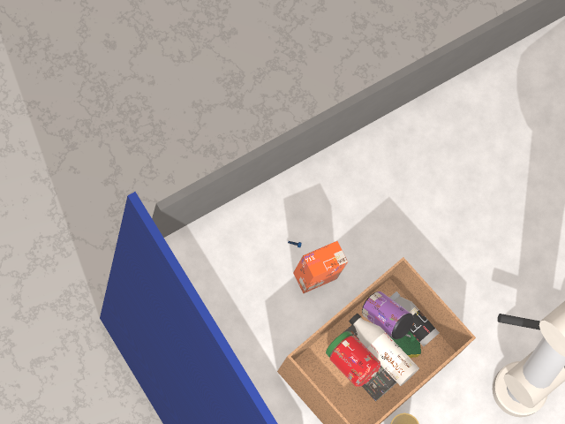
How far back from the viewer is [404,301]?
4.76 metres

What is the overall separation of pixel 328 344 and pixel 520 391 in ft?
1.59

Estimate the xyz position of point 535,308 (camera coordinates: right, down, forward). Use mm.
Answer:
(634, 242, 4902)

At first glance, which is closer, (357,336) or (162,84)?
(357,336)

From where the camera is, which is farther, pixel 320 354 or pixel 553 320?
pixel 320 354

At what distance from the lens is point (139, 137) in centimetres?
555.2

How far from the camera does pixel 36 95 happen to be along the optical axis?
5.54 meters

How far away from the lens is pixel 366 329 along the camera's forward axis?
4.66 m

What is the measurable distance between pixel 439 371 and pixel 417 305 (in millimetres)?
177

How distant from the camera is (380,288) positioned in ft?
15.93

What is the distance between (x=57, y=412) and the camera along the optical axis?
5.29 metres

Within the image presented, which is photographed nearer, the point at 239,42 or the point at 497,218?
the point at 497,218

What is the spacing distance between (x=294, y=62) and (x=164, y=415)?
3.714ft

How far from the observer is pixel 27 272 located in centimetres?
539.2

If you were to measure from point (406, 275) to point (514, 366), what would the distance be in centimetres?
35.5

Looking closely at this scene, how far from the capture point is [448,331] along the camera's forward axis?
4.78 meters

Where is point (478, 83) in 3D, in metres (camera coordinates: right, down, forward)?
(0.506, -0.332, 5.059)

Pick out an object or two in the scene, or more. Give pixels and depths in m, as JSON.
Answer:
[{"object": "jar", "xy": [353, 359], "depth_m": 4.583}, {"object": "box", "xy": [320, 267], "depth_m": 4.684}]
